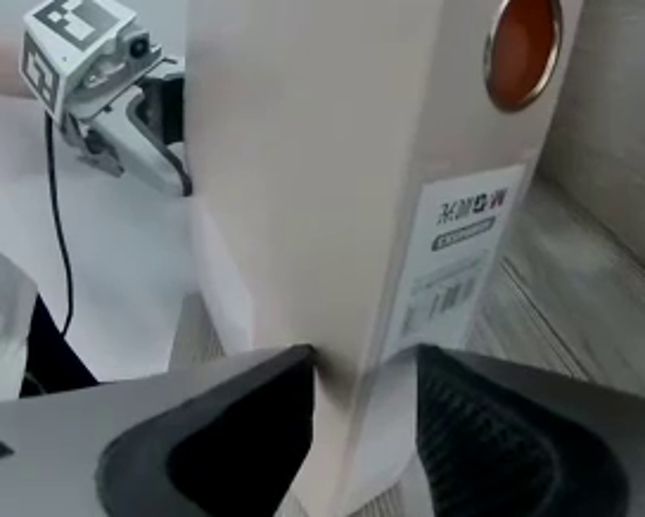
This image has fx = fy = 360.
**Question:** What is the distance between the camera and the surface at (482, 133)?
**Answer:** 79 millimetres

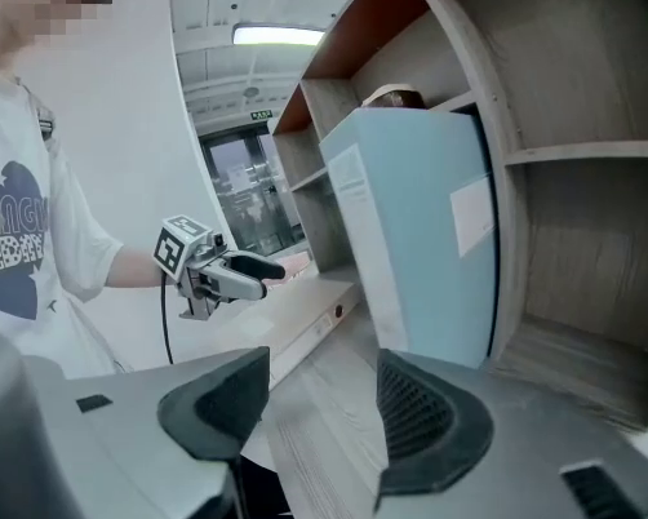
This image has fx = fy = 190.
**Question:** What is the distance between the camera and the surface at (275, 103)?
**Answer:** 2767 millimetres

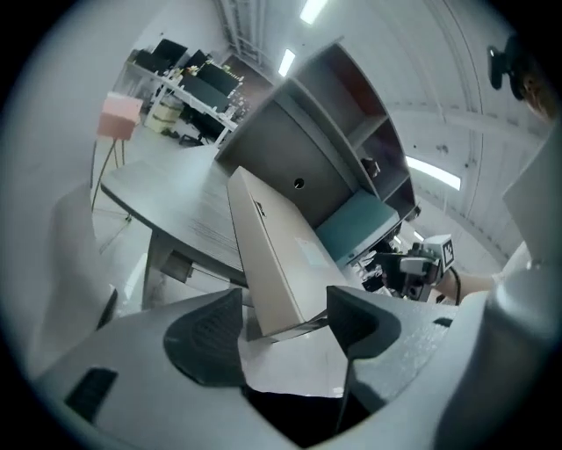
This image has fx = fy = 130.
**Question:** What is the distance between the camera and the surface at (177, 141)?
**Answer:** 1623 millimetres

